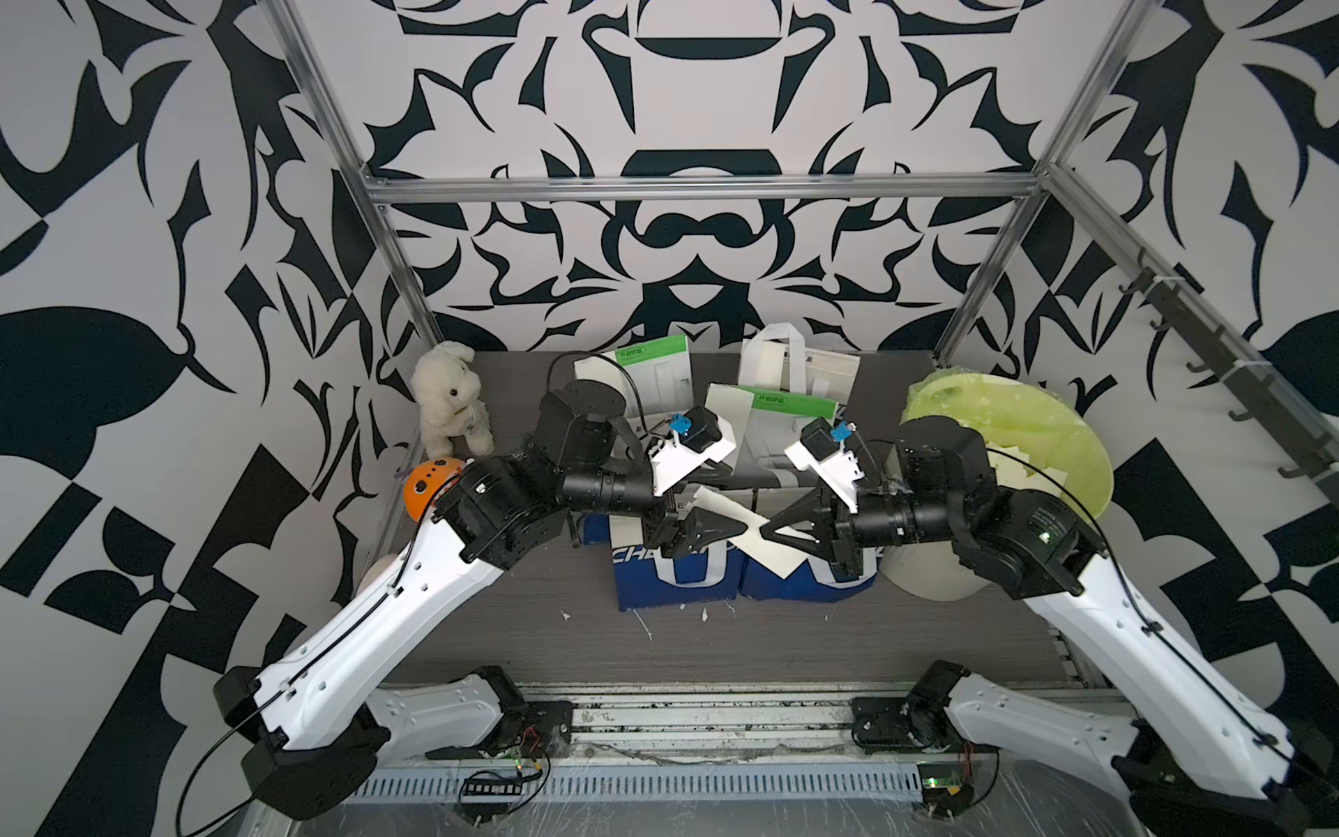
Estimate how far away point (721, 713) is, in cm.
76.7
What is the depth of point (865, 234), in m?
1.058
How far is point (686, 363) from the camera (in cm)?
93.0
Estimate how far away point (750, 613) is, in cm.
86.1
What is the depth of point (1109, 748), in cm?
48.5
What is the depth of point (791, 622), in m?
0.854
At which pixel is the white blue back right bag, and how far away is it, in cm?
(774, 356), 89.4 cm
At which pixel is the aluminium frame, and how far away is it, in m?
(1028, 184), 0.959 m
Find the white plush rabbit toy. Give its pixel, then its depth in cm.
(448, 388), 92.9 cm
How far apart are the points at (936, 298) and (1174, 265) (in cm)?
47.8
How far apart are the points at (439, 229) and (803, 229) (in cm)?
72.2
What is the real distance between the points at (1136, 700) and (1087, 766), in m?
0.131
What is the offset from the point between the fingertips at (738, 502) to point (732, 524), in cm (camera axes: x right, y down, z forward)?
-1.1, 1.4, -4.6
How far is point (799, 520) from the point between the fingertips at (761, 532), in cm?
5.2
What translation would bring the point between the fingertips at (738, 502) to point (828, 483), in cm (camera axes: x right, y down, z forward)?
8.2, -2.8, -5.2
